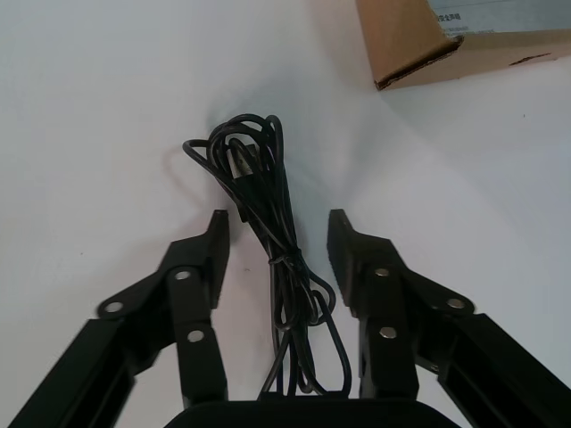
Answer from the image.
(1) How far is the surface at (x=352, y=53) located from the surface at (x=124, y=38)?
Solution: About 10.8 centimeters, straight-line.
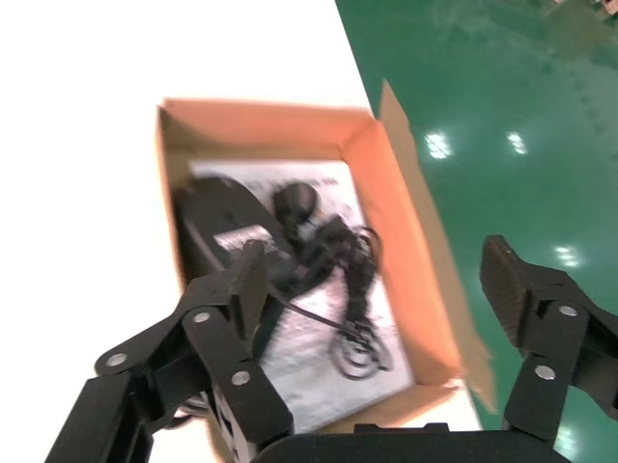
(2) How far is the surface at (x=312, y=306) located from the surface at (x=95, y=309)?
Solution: About 15.0 centimeters, straight-line.
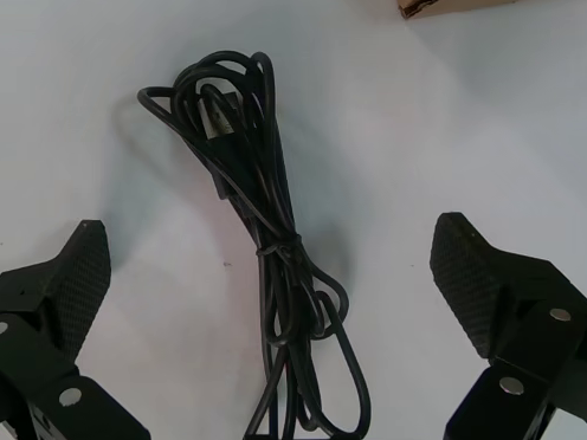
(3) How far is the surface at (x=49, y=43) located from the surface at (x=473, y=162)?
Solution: About 16.1 centimeters, straight-line.
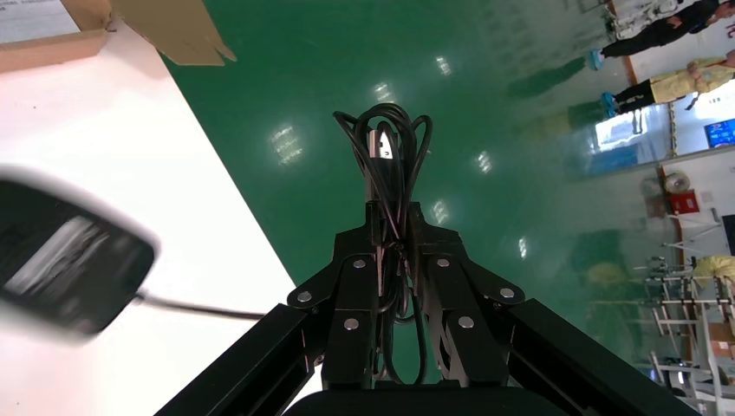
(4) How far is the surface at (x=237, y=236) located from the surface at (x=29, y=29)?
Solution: About 25.4 centimeters, straight-line.
